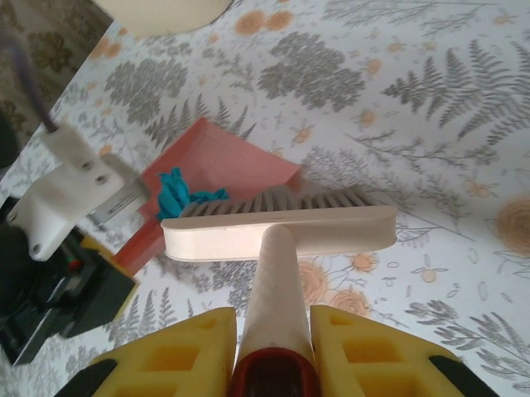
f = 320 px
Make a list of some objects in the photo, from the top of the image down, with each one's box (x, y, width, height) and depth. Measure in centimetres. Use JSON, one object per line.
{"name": "pink dustpan", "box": [116, 118, 184, 157], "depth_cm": 35.9}
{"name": "blue crumpled paper", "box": [157, 168, 72, 53], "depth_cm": 31.2}

